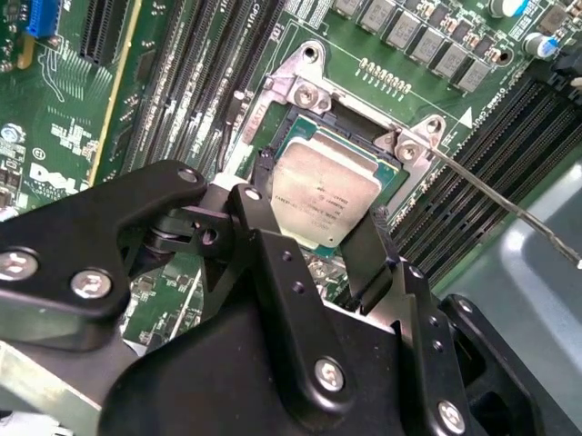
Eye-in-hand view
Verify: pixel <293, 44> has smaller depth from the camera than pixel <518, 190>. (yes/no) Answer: yes
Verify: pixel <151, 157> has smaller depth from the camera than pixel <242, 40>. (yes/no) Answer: no
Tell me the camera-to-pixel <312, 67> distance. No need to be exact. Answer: around 13 centimetres
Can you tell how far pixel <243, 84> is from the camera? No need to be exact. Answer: around 13 centimetres
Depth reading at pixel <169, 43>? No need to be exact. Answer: around 13 centimetres
